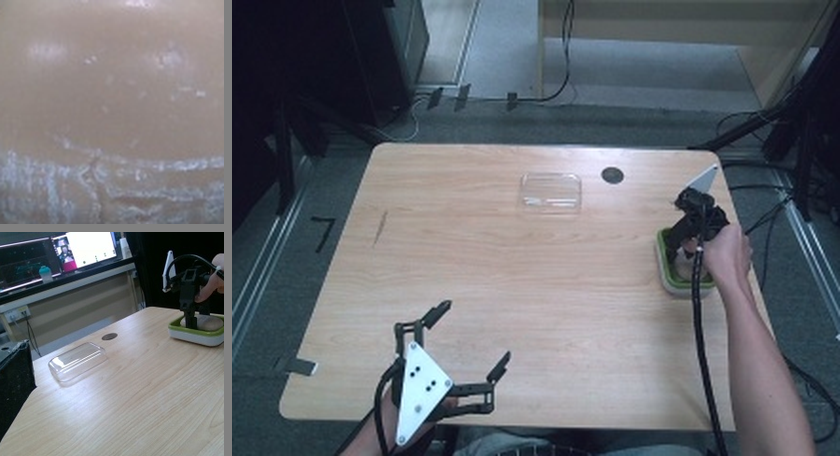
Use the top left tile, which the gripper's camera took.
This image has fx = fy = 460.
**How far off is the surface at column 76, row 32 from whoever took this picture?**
About 2.7 inches.

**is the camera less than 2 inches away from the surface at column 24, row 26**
No.

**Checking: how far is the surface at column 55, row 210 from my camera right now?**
About 3.0 inches.

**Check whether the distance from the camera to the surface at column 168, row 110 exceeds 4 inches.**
No.

